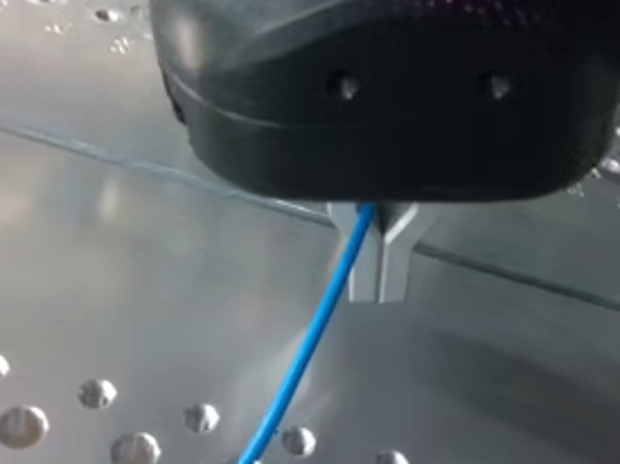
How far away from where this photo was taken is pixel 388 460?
0.455 ft

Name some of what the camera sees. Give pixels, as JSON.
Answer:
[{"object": "blue cable", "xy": [307, 348]}]

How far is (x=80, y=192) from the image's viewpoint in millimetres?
169

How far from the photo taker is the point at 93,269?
153 millimetres

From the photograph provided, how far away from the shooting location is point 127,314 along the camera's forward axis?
0.147 meters

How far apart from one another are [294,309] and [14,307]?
0.060 m

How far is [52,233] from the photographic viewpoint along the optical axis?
157mm

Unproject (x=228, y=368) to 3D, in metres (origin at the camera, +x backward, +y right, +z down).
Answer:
(-0.144, -0.017, 0.029)

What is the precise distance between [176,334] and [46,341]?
2.6cm

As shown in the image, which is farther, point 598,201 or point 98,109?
point 598,201

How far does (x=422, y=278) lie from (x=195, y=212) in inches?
2.46

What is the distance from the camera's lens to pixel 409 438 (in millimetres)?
144

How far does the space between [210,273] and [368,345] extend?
0.041m

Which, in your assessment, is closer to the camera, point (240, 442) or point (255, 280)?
point (240, 442)

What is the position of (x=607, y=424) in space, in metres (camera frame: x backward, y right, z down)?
(-0.164, 0.072, 0.047)

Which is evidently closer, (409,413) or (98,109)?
(409,413)

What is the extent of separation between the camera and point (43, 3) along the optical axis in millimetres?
226

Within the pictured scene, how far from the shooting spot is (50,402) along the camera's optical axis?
127 millimetres
